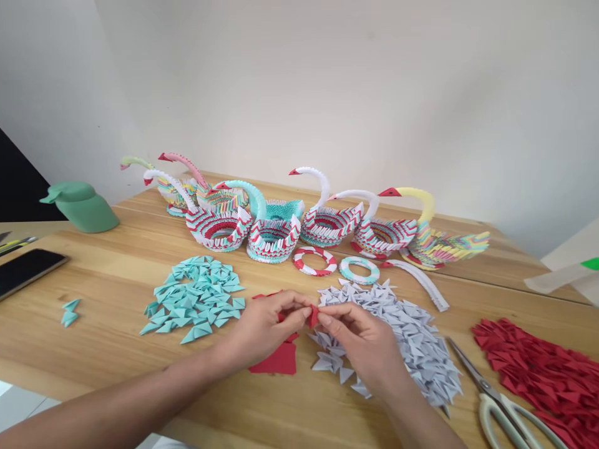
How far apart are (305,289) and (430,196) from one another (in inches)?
13.77

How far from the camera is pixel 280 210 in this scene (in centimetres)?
53.1

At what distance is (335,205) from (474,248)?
362 mm

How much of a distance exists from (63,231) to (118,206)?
14.3 cm

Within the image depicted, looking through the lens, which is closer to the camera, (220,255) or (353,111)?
(220,255)

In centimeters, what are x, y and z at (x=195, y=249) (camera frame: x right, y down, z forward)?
(-23.0, 7.4, 40.8)

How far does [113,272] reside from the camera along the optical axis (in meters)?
0.33

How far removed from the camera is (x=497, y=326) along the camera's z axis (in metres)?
0.41

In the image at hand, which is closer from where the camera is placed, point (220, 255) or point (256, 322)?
point (256, 322)

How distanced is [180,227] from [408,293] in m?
0.56

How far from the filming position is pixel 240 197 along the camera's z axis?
0.44m

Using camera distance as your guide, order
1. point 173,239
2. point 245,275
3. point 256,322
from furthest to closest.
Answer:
point 173,239 > point 245,275 > point 256,322

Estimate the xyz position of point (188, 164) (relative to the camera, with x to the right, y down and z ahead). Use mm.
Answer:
(-258, -185, 423)

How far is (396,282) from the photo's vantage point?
46.1 cm

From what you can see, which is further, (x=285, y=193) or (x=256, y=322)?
(x=285, y=193)

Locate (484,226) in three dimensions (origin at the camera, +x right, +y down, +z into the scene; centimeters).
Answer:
(65.1, 0.9, 78.7)

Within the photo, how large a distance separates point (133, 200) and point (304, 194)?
571 millimetres

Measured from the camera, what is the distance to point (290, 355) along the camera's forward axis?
278 mm

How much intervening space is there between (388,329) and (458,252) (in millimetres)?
330

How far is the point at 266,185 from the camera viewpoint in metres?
0.72

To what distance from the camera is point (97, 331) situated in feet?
0.81

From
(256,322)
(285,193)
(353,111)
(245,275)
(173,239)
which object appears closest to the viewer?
(256,322)

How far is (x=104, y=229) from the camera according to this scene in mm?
389
